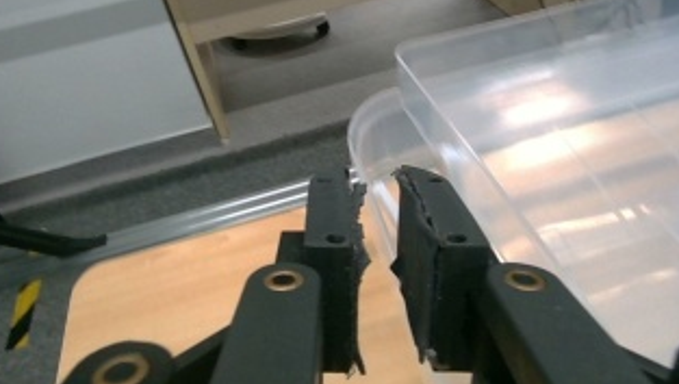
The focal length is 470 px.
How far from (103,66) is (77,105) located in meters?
0.142

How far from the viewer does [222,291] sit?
36.0 cm

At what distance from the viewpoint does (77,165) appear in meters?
1.371

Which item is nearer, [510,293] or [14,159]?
[510,293]

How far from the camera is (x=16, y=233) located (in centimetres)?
110.8

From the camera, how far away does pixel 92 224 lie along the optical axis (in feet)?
4.212

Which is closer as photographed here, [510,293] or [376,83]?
[510,293]

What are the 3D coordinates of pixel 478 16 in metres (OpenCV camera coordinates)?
(0.543, -0.689, 1.837)

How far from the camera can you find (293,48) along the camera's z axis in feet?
5.997

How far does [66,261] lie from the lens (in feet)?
3.885

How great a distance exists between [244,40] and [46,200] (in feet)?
3.197

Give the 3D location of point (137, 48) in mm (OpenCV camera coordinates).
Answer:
(-525, -373, 1196)

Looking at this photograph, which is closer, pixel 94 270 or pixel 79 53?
pixel 94 270

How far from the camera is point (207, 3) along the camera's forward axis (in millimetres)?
1204

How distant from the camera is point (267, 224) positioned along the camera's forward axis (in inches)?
15.84

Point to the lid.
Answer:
(601, 157)

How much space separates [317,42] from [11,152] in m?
1.113

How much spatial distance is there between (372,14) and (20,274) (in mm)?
1560
